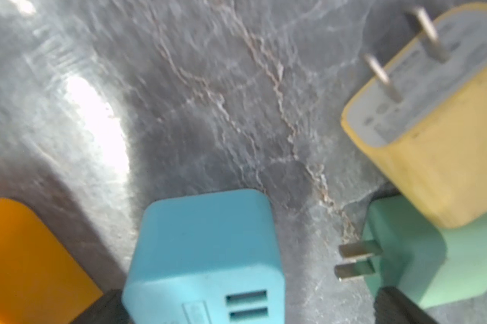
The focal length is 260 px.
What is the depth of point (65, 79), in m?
0.072
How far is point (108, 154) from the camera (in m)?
0.085
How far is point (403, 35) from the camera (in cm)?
7.5
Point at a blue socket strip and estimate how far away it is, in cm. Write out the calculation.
Pixel: (210, 268)
Opposite edges: (124, 289), (285, 289)
Apparent size = 285 - 124 = 161 px
Actual size ≈ 4.7 cm
Depth = focal length * actual size / apparent size = 260 * 4.7 / 161 = 7.6 cm
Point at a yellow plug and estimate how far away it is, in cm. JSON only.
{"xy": [464, 121], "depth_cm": 5.9}
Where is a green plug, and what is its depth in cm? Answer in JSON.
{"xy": [445, 260], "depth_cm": 8.8}
